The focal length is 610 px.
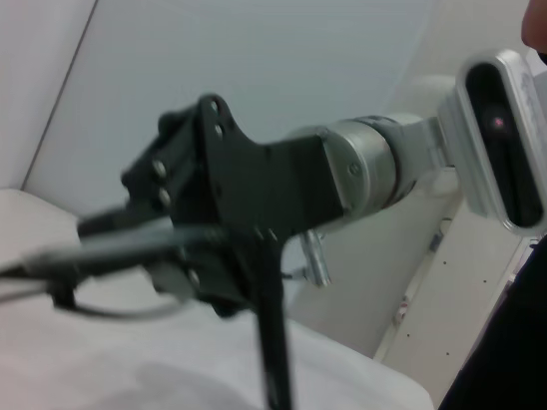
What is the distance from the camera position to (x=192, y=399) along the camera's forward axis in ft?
1.562

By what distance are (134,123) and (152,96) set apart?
0.138 ft

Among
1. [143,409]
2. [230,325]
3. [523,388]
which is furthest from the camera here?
[523,388]

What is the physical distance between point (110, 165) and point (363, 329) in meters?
1.317

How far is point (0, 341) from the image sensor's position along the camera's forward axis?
435 mm

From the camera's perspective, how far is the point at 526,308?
44.31 inches

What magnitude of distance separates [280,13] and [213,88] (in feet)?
0.408

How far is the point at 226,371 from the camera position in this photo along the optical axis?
55.3cm

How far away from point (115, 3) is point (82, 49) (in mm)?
73

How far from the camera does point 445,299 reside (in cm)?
185.8

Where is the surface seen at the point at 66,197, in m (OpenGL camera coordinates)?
(-0.275, 0.011, -0.802)

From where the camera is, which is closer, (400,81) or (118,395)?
(118,395)

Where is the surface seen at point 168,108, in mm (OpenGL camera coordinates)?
(-135, 124, -774)

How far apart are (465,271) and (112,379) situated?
1.548 meters

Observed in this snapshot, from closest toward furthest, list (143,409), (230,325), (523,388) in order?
(143,409)
(230,325)
(523,388)

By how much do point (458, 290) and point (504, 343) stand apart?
2.316 feet

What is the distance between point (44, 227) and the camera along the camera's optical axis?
2.329 feet

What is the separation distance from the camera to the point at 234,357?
23.28 inches

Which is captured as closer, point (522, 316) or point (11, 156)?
point (11, 156)

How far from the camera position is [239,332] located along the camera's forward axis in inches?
25.94

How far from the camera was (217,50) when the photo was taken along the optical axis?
76.3cm

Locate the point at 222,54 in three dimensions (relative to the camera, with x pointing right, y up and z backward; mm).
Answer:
(-65, 190, -763)
